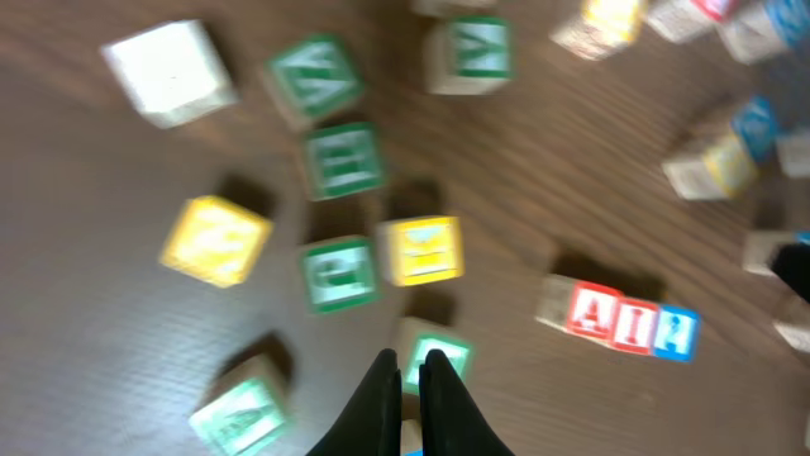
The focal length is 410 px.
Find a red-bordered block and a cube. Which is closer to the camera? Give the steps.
Red-bordered block: at (637, 314), depth ≈ 23.2 cm
Cube: at (468, 51), depth ≈ 19.8 cm
Comparison: 19.8 < 23.2
Answer: cube
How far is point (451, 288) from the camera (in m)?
0.233
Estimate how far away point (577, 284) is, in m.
0.222
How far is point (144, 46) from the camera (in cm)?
16.1
